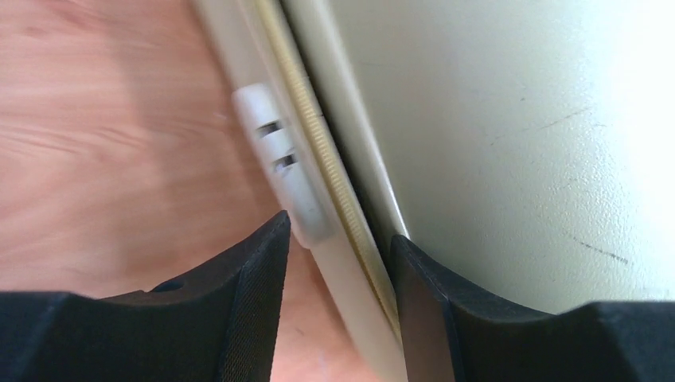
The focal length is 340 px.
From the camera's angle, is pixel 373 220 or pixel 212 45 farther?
pixel 212 45

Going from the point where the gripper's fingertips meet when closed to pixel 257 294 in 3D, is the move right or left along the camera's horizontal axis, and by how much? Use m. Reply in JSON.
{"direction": "left", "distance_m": 0.024}

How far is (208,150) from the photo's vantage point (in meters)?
0.221

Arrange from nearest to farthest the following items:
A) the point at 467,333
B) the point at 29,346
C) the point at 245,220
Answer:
1. the point at 29,346
2. the point at 467,333
3. the point at 245,220

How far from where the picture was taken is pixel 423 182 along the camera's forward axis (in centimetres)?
13.1

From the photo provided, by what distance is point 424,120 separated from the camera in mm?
124

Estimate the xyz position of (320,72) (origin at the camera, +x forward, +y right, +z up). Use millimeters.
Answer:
(140, -9, 50)

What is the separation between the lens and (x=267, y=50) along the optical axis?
140 mm

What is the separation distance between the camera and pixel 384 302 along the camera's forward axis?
14.4 cm

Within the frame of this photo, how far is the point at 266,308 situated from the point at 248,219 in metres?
0.131

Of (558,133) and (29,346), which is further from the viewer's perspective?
(558,133)

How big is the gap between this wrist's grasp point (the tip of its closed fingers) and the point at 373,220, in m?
0.016

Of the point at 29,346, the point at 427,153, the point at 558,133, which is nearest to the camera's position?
the point at 29,346

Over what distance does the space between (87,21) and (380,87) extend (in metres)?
0.185

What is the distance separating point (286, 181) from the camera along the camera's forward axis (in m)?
0.152

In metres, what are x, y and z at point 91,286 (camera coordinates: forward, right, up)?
(0.178, -0.132, -0.048)

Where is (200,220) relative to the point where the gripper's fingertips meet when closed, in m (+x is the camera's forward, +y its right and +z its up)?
(0.063, -0.087, 0.003)

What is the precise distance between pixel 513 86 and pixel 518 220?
44mm

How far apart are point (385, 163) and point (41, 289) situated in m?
0.179

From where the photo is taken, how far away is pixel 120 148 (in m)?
0.195

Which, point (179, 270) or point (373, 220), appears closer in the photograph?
point (373, 220)

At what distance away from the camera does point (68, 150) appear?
7.16 inches

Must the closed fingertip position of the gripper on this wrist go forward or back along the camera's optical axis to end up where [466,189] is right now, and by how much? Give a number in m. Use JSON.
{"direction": "back", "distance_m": 0.028}

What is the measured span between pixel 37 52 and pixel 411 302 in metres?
0.227

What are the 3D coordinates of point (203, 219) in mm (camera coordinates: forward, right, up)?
(213, -87, -15)

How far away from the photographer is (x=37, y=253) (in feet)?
0.556

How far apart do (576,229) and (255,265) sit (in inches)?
3.88
